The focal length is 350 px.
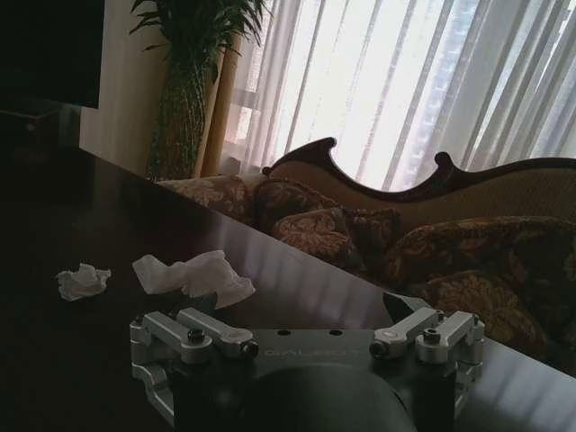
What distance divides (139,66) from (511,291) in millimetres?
2698

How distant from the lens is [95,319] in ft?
1.07

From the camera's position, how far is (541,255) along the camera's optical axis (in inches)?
46.61

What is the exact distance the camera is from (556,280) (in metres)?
1.15

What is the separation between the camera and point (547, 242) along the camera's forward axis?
46.47 inches

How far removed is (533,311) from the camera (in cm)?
115.6

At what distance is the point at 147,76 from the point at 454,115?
2195 millimetres

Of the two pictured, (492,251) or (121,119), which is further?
(121,119)

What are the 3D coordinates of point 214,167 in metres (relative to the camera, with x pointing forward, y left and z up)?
(2.823, 0.556, 0.409)

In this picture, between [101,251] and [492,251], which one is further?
[492,251]

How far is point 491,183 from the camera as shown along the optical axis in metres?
1.46

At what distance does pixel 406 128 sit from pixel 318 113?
0.60m

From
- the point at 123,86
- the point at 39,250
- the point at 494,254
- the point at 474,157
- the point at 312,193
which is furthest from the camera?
the point at 123,86

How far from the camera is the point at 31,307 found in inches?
12.63

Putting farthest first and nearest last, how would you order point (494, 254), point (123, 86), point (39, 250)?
point (123, 86)
point (494, 254)
point (39, 250)

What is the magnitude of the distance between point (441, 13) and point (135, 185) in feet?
6.68

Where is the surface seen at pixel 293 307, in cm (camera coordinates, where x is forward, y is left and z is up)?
(42.3, -1.2, -10.6)

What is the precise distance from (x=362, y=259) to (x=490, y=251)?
0.47 m

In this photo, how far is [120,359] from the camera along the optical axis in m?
0.29

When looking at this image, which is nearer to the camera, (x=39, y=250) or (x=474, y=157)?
(x=39, y=250)

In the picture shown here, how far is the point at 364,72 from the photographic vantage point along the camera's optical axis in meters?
2.20

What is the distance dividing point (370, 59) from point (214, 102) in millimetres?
1168

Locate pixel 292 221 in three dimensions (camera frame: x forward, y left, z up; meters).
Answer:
(1.517, -0.034, -0.013)
